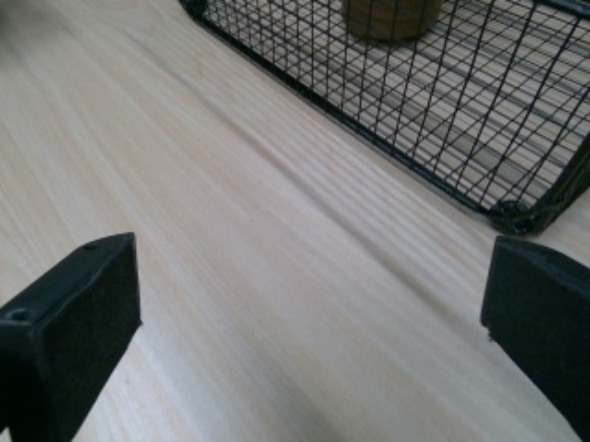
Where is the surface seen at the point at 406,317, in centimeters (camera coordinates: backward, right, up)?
(-18.0, 4.9, -4.3)

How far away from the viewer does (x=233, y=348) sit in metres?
0.177

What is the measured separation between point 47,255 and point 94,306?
0.571 ft

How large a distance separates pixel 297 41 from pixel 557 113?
0.578 ft

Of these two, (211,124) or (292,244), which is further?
(211,124)

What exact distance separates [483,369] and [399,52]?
21.2 cm

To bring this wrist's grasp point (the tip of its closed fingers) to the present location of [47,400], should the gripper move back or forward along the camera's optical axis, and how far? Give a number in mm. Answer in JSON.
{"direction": "back", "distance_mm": 56}

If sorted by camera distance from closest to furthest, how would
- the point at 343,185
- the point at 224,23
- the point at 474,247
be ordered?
the point at 474,247 → the point at 343,185 → the point at 224,23

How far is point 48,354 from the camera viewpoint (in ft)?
0.184

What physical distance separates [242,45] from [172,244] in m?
0.167

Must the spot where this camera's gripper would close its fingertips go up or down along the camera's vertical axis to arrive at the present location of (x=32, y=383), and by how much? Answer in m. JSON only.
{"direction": "down", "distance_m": 0.017}

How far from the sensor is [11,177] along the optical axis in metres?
0.244

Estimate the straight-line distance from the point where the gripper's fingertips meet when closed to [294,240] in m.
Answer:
0.094

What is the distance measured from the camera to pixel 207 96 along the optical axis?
27.3cm

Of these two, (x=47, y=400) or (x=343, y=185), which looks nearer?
(x=47, y=400)

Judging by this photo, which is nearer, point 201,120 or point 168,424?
point 168,424

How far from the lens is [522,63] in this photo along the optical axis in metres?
0.265

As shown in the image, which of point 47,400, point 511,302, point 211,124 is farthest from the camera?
point 211,124

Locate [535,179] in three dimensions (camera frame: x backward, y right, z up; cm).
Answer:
(-21.5, 12.4, 2.2)

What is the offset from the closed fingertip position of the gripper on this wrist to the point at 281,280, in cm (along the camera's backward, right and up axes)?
(-8.1, -0.9, -2.2)

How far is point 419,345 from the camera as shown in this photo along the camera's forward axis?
17.3 cm

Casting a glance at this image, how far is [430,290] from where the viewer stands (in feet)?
0.614

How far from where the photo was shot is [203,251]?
206mm

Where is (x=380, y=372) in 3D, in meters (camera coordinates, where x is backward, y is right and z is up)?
(-0.168, 0.035, -0.063)

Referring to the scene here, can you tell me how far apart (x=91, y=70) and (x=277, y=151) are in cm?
17.7

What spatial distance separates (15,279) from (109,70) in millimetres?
176

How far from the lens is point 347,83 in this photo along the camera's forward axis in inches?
10.54
